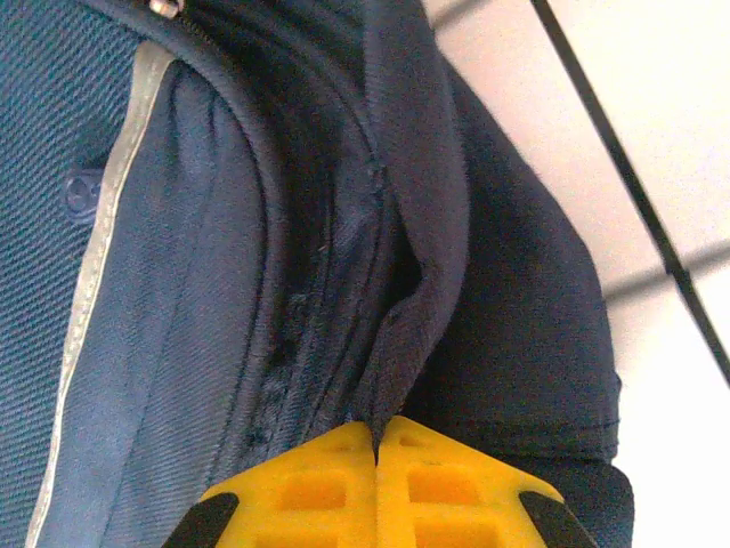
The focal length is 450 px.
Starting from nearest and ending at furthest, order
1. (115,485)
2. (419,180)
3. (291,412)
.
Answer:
(419,180)
(291,412)
(115,485)

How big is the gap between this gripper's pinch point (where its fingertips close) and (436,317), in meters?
0.030

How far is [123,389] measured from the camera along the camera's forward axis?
0.143 m

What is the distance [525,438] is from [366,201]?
0.238ft

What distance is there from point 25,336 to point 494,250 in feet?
0.511

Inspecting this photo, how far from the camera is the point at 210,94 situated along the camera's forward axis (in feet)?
0.425

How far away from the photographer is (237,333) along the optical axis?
123 mm

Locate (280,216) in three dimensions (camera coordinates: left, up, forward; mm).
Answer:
(23, 17, 122)

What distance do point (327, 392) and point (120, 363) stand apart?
0.072 m

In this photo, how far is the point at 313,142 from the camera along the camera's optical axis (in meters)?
0.130

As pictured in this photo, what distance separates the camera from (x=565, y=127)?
13.1cm

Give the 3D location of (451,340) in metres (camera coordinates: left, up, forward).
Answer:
(-0.023, -0.016, 0.118)

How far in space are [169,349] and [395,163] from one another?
88 millimetres

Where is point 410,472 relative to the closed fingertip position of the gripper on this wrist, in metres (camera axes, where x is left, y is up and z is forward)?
(-0.005, 0.005, -0.024)

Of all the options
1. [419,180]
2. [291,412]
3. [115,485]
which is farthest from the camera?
[115,485]

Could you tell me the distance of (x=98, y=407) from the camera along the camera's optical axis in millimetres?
147

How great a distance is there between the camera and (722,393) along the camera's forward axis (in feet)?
0.392

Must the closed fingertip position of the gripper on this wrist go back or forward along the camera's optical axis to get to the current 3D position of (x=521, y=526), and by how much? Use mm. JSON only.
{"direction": "back", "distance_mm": 38}

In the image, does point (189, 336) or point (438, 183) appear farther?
point (189, 336)

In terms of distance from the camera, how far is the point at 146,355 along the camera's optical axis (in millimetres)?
139

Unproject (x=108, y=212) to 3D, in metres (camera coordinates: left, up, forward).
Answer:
(0.081, 0.021, 0.142)

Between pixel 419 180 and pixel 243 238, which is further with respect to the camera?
pixel 243 238

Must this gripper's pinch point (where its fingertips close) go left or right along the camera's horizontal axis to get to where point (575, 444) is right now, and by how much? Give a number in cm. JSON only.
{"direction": "right", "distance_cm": 4.9}

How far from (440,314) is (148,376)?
0.094m

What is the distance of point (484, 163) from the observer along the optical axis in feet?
0.408

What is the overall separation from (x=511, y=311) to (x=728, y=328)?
5.9 centimetres
